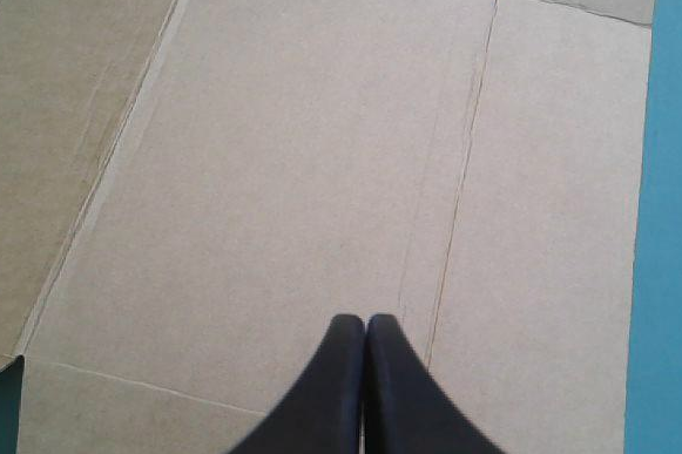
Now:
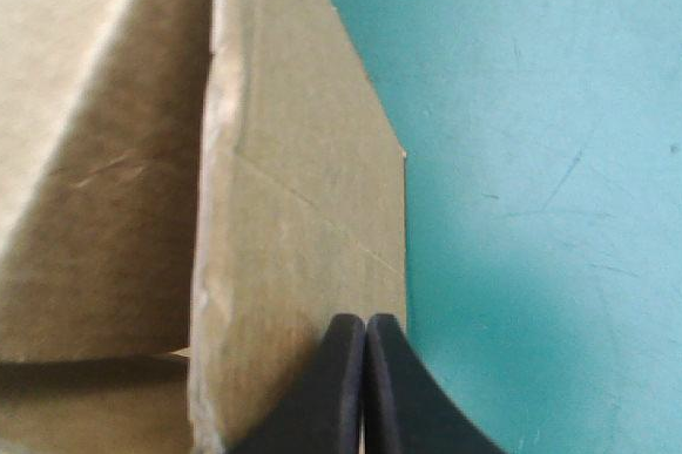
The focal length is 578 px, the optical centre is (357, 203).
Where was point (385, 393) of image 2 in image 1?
on the gripper
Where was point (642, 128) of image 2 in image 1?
[422, 53]
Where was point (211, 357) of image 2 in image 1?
out of view
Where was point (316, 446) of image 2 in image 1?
on the gripper
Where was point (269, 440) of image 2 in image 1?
on the gripper
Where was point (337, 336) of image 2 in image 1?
on the gripper
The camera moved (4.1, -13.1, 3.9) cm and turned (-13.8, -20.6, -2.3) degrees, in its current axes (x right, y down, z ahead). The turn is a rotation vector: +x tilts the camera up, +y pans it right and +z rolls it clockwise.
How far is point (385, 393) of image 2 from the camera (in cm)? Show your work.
In image 1: it moves with the camera, so can't triangulate
Depth by eye ≈ 8.8 cm
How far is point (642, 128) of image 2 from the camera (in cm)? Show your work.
In image 1: (422, 53)
Lens distortion: small
Corrected for the turn = (422, 53) rotated by (13.8, 20.6, 2.3) degrees = (685, -133)
Parallax in y = -133 - 128 = -261 px
Pixels from centre = -133 - 203 = -336 px
Depth = (focal length * move down - pixels from centre * move ahead) / parallax = (578 * (-13.1) - (-336) * 3.9) / (-261) = (-7571.8 - (-1310.4)) / (-261) = -6261.4 / (-261) = 24.0 cm
